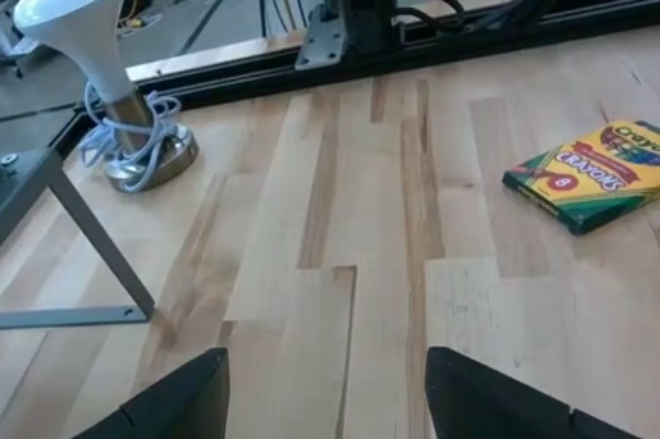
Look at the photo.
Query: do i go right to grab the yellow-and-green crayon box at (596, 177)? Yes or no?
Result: Yes.
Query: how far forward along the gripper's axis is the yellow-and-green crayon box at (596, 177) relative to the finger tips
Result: Projected onto the approach axis, the distance from the fingertips to the yellow-and-green crayon box at (596, 177) comes to 223 mm.
